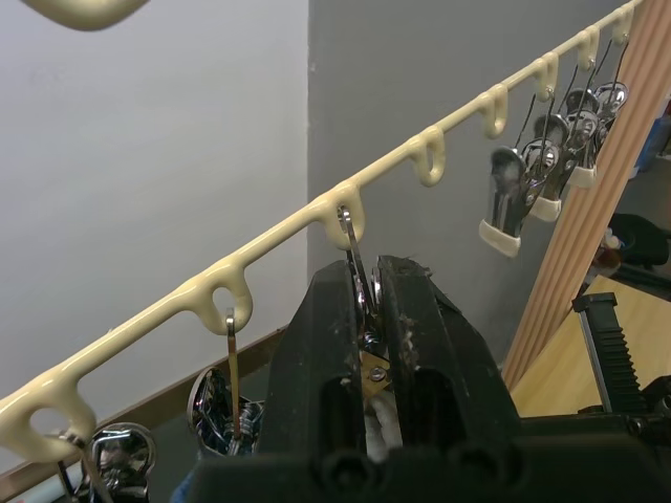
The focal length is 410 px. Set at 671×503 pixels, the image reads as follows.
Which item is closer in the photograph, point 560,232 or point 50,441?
point 50,441

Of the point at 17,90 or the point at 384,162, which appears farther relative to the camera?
the point at 17,90

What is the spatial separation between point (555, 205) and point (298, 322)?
149 mm

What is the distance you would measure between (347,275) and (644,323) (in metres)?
0.52

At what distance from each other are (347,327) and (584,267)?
427 mm

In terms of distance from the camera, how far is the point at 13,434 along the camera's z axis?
85 mm

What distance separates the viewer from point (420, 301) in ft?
0.26

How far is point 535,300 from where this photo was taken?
18.81 inches

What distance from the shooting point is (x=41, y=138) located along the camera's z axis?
615 millimetres

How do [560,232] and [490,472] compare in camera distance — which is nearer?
[490,472]

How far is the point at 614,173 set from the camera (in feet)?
1.22

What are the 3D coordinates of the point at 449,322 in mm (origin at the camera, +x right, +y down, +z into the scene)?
(21, 14, 78)

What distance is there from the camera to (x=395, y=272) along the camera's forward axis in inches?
3.58

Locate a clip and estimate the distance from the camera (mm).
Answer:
(354,262), 102 mm

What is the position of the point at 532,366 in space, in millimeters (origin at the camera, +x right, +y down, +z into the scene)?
(184, 114, 390)

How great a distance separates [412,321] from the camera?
0.07 meters

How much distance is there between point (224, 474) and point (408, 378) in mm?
31

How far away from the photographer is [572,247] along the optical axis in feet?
1.36
